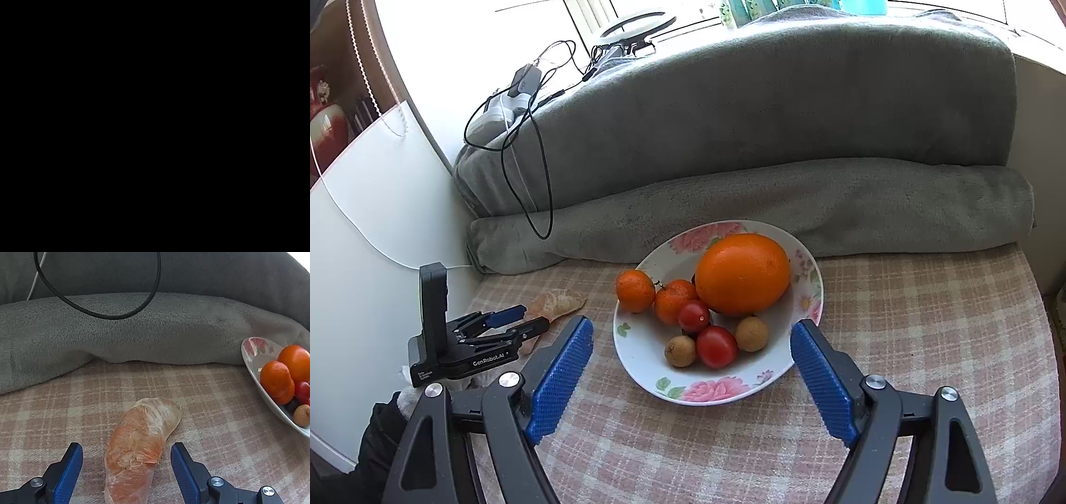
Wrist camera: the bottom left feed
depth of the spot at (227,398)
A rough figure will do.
192 millimeters
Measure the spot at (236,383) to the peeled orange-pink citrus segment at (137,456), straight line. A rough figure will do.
161 millimeters
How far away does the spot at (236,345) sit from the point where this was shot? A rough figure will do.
222 millimeters
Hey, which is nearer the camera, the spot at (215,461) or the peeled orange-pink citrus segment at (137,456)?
The peeled orange-pink citrus segment at (137,456)
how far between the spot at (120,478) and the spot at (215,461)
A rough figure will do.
82 millimeters
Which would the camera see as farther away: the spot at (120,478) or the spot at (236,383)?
The spot at (236,383)
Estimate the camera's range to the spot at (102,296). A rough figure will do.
162 millimeters
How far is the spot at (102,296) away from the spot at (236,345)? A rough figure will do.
169 millimeters
